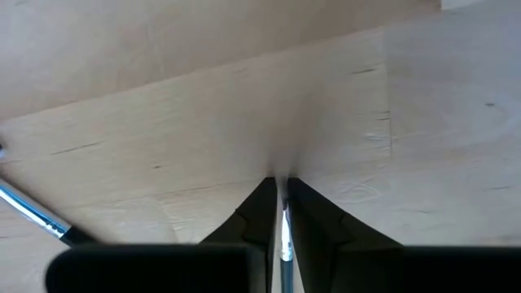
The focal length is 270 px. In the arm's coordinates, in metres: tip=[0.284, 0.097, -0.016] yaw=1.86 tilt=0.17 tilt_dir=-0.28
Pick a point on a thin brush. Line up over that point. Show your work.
Thin brush: at (284, 232)
Going straight down, the gripper lands at: (284, 189)
Error right in the image ≈ 0.000 m
Error up in the image ≈ -0.020 m
Image right, in the arm's axes = (cos(yaw), sin(yaw)) = (cos(1.86), sin(1.86)) = (-0.285, 0.958)
Image up, in the arm's axes = (-sin(yaw), cos(yaw)) = (-0.958, -0.285)
Move = error right × image right + error up × image up = 0.000 × (-0.285, 0.958) + (-0.020) × (-0.958, -0.285) = (0.019, 0.006) m
Goal = tip + move = (0.284, 0.097) + (0.019, 0.006) = (0.303, 0.103) m
Distance to move = √(0.019² + 0.006²) = 0.01992 m
Lined up before moving (within 0.02 m)? 0.01992 < 0.02, so yes
